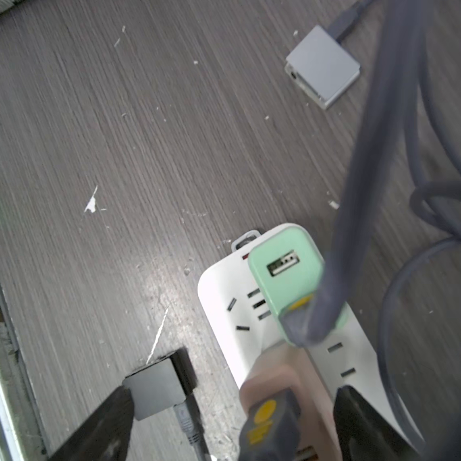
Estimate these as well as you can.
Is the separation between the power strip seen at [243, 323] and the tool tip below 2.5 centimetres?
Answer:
Nope.
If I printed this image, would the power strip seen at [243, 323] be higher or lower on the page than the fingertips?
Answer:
Higher.
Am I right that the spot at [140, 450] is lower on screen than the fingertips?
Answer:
Yep.
